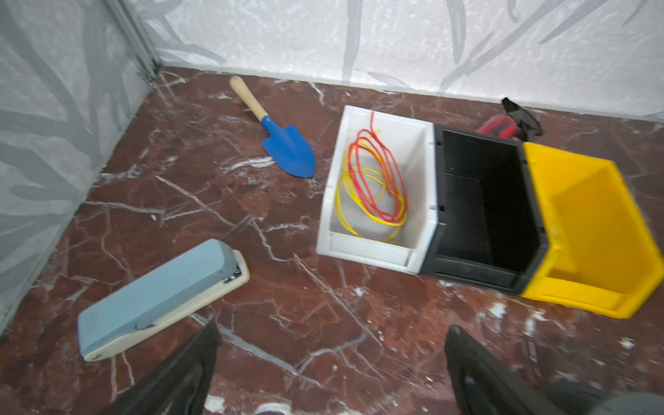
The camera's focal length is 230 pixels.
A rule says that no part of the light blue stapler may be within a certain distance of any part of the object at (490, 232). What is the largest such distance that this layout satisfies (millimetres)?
200 mm

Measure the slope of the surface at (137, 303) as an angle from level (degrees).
11 degrees

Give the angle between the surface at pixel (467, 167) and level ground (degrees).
89 degrees

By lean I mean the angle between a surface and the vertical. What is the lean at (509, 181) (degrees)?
2 degrees

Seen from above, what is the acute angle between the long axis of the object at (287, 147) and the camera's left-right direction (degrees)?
48 degrees

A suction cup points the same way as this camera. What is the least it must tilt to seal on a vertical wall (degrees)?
62 degrees

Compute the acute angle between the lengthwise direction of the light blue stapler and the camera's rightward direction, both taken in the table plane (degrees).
31 degrees

